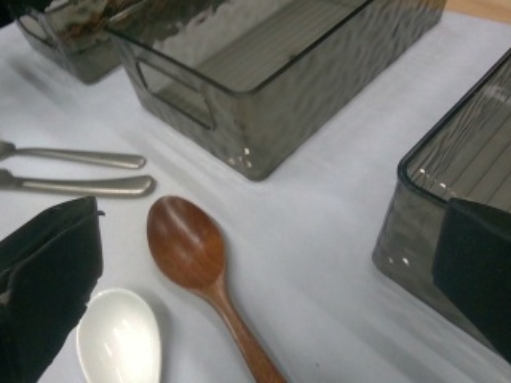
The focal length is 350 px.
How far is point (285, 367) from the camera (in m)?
0.168
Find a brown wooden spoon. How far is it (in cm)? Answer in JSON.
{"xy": [189, 240], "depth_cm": 20.0}
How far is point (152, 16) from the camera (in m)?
0.282
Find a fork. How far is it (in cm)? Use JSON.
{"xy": [45, 149], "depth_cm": 29.6}
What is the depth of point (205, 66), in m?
0.335
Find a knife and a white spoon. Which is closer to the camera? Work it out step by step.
Knife: pixel (37, 184), depth ≈ 26.9 cm
White spoon: pixel (120, 339), depth ≈ 18.3 cm
Comparison: 18.3 < 26.9
Closer to the camera: white spoon
